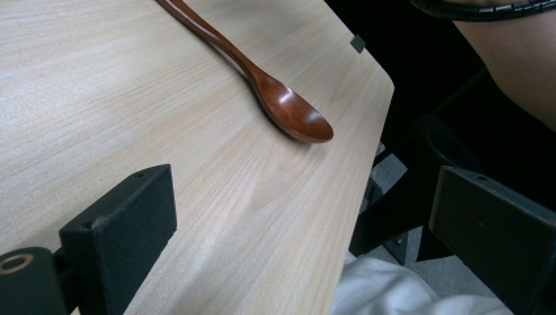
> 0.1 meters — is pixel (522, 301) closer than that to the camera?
yes
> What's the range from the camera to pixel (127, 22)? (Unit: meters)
0.17 meters
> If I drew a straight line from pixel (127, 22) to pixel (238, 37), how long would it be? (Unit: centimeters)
9 centimeters
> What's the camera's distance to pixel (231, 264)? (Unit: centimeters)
14 centimeters
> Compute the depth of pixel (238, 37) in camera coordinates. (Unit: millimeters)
230 millimeters
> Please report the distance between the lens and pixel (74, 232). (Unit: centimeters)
5 centimeters
